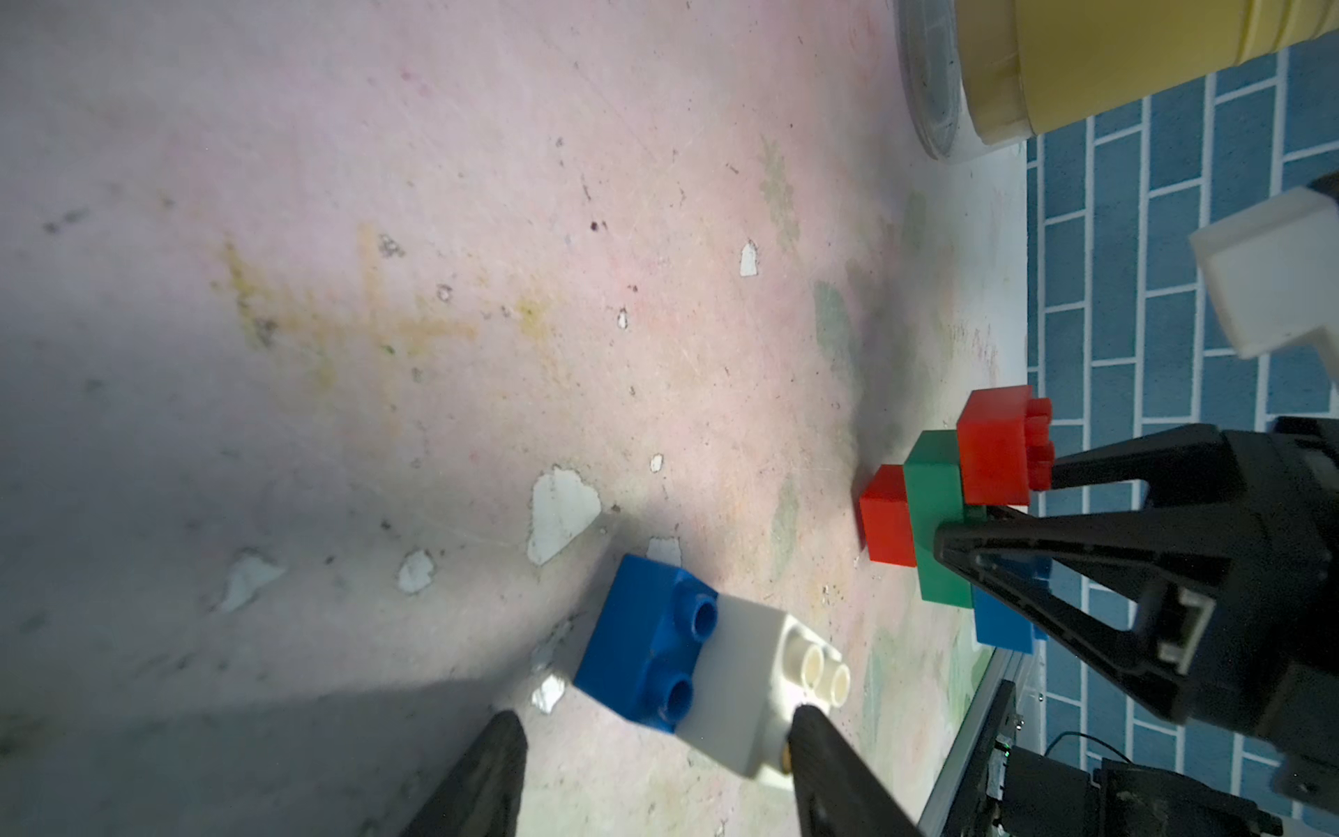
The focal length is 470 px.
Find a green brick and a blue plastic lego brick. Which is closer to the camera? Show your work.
Green brick: pixel (932, 472), depth ≈ 17.8 cm
Blue plastic lego brick: pixel (657, 617), depth ≈ 9.9 cm
Depths: 9.9 < 17.8
Closer to the camera: blue plastic lego brick
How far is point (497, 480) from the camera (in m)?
0.09
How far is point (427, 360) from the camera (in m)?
0.08
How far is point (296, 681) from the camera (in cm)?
6.9
